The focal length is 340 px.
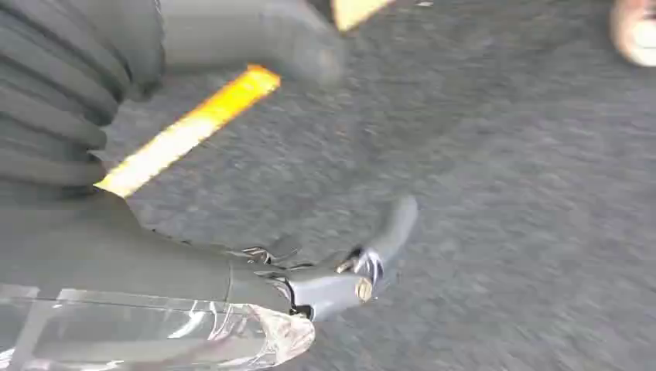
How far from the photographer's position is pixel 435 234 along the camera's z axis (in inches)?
22.50
